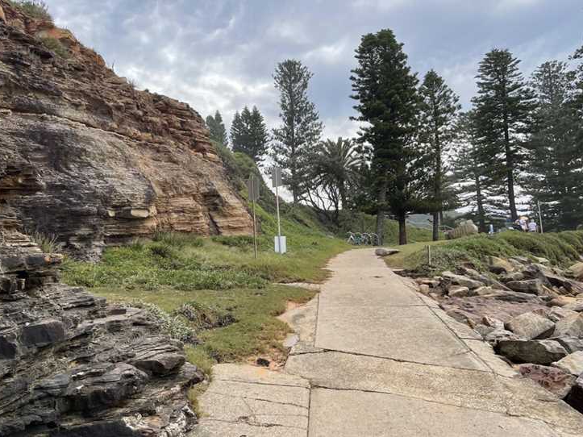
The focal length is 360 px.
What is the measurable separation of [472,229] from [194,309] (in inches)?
866

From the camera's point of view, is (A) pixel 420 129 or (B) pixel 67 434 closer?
(B) pixel 67 434

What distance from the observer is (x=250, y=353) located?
4846 mm

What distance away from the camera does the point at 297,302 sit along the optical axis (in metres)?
8.04

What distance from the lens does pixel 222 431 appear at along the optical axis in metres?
2.98

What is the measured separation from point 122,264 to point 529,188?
41166 mm

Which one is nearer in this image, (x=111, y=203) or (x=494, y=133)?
(x=111, y=203)

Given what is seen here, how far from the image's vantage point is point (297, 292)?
8.76m

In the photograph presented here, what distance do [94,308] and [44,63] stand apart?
12.0 meters

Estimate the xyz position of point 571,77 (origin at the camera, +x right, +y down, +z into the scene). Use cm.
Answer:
(1951, -983, 2643)

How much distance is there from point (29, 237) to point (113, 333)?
131 cm

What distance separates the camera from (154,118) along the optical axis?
1585 centimetres

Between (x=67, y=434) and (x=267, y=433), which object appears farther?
(x=267, y=433)

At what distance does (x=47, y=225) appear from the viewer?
9.92 meters

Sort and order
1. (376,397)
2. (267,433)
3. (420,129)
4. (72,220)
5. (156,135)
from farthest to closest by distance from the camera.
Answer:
(420,129) > (156,135) > (72,220) > (376,397) > (267,433)

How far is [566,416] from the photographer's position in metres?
3.44

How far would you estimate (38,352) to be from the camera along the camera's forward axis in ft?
8.96

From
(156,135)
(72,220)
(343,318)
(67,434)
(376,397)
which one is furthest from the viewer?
(156,135)

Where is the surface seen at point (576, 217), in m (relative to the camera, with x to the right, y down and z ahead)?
(27.19, -0.11, 36.24)

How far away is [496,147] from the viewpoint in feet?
101

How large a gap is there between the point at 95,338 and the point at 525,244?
60.6 feet

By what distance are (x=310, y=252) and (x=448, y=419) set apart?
47.6ft

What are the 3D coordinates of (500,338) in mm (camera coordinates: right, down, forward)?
(3071, 1766, 5527)
